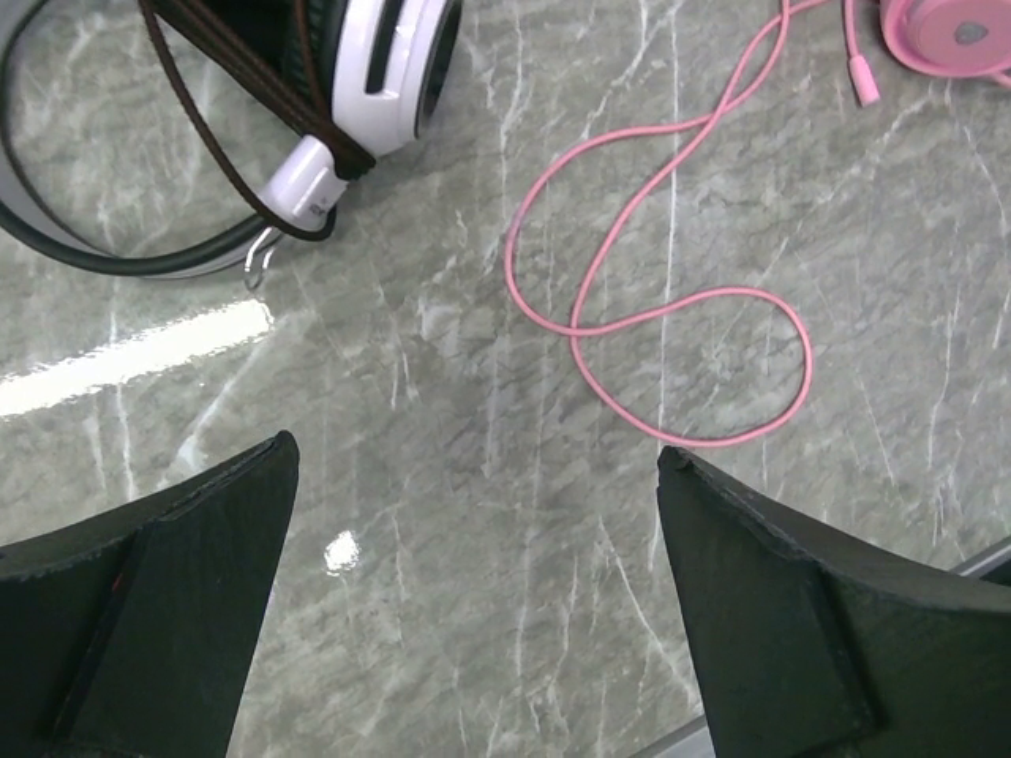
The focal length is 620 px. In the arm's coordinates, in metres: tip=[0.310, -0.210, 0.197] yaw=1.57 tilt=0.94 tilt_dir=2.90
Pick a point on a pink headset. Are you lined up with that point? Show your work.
Pink headset: pixel (939, 38)
Where the gripper would land if lowered vertically: (386, 421)
Offset right in the image ≈ 0.320 m
Offset up in the image ≈ 0.233 m
Image right, in the arm's axes = (cos(yaw), sin(yaw)) = (cos(1.57), sin(1.57)) = (0.001, 1.000)
Image up, in the arm's axes = (-sin(yaw), cos(yaw)) = (-1.000, 0.001)
Move = offset right * image right + offset up * image up = 0.320 * (0.001, 1.000) + 0.233 * (-1.000, 0.001) = (-0.233, 0.320) m
Target = tip + move = (0.310, -0.210) + (-0.233, 0.320) = (0.077, 0.110) m
Distance to move = sqrt((-0.233)^2 + 0.320^2) = 0.396 m
Lined up (within 0.02 m)? 0.396 >= 0.02, so no
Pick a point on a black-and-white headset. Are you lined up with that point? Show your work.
Black-and-white headset: pixel (381, 51)
Where the gripper would land if lowered vertically: (386, 421)
Offset right in the image ≈ -0.017 m
Offset up in the image ≈ 0.140 m
Image right, in the arm's axes = (cos(yaw), sin(yaw)) = (cos(1.57), sin(1.57)) = (0.001, 1.000)
Image up, in the arm's axes = (-sin(yaw), cos(yaw)) = (-1.000, 0.001)
Move = offset right * image right + offset up * image up = -0.017 * (0.001, 1.000) + 0.140 * (-1.000, 0.001) = (-0.140, -0.017) m
Target = tip + move = (0.310, -0.210) + (-0.140, -0.017) = (0.170, -0.227) m
Distance to move = sqrt((-0.140)^2 + (-0.017)^2) = 0.141 m
Lined up (within 0.02 m)? 0.141 >= 0.02, so no
